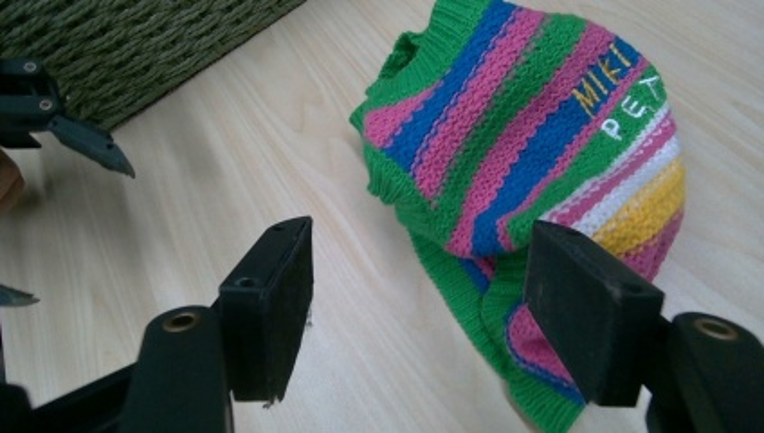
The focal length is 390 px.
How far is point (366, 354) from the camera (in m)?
0.192
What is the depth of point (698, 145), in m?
0.189
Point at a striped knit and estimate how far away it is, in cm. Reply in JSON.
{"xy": [512, 121], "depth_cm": 16.2}
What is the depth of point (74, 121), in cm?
20.3
